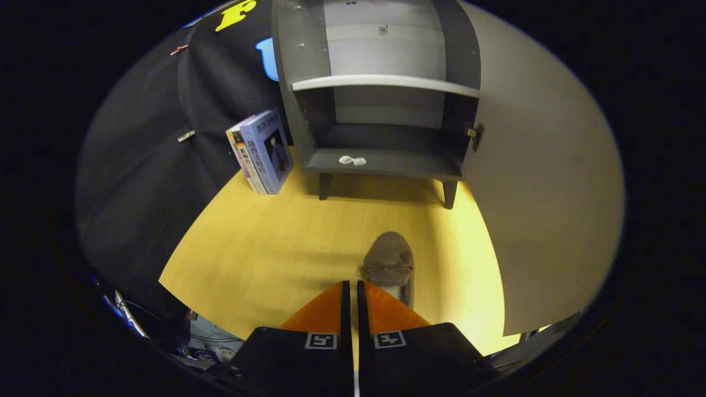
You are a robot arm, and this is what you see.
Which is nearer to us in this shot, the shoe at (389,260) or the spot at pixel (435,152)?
shoe at (389,260)
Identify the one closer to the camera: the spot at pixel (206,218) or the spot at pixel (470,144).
spot at pixel (470,144)
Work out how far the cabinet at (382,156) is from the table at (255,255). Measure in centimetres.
35.9
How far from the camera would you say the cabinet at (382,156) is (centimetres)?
38.7
